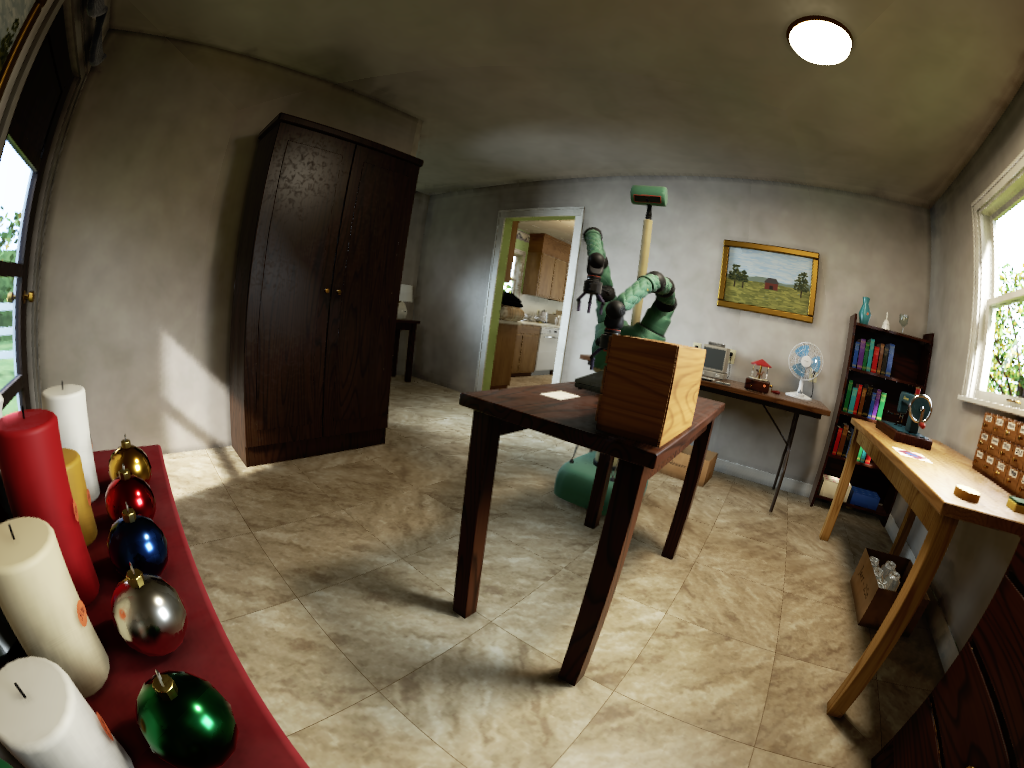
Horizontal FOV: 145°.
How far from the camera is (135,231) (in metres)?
1.378

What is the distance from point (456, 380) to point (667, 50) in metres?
3.981

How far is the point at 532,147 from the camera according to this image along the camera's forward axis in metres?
3.031

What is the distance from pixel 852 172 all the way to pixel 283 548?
156.07 inches

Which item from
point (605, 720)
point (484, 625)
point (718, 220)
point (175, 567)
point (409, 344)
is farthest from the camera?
point (409, 344)

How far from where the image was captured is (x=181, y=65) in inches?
47.63

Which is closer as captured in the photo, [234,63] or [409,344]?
[234,63]

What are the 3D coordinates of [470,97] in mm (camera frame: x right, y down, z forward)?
(-280, -1931, 2249)

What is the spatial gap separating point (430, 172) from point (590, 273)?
3.134m

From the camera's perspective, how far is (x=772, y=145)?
199.4cm

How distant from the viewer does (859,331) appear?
222.4 cm

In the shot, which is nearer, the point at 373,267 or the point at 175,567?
the point at 175,567

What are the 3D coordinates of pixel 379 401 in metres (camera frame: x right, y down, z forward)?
(-0.868, 0.115, 2.555)

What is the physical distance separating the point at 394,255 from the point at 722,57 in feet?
7.227

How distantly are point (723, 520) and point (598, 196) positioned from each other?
298.8 cm

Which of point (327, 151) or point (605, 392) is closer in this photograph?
point (605, 392)

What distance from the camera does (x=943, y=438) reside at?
138.5cm

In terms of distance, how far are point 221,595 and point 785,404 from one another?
9.672 feet

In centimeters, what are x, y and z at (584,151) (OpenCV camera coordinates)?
(60.2, -193.1, 294.7)

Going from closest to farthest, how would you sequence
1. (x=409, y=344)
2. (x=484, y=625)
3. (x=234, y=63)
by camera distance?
(x=484, y=625)
(x=234, y=63)
(x=409, y=344)

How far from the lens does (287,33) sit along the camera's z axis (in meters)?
1.368

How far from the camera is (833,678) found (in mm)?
816

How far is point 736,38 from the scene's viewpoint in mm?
1148
